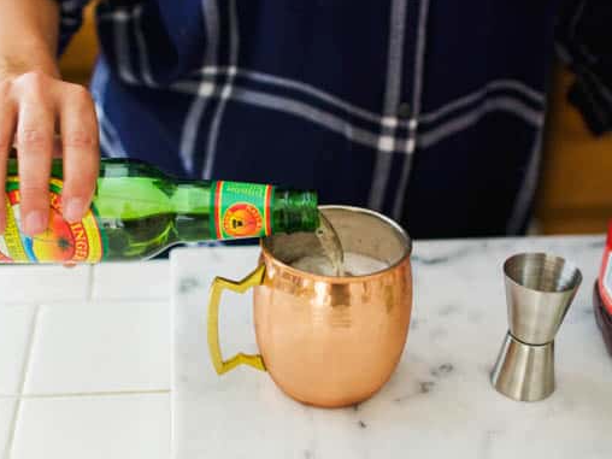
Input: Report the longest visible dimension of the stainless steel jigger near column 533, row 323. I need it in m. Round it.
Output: 0.08 meters
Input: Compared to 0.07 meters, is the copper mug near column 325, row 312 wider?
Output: yes
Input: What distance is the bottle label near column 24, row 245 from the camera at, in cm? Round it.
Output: 67 centimeters
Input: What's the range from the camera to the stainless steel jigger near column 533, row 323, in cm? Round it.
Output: 67 centimeters
